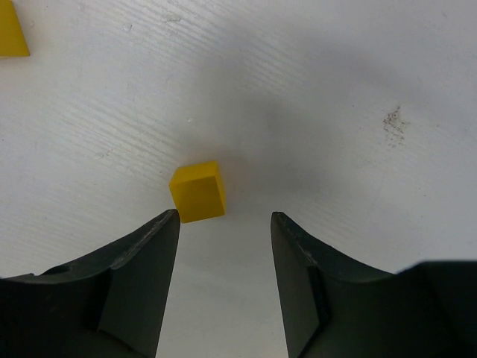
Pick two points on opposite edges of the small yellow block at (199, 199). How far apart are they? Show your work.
Actual size ≈ 3.1 cm
Edge pixels: (192, 166), (203, 218)
Apparent size = √((203 − 192)² + (218 − 166)²) = 53 px
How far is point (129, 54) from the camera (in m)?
0.147
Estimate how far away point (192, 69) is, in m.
0.151
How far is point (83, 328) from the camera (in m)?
0.062
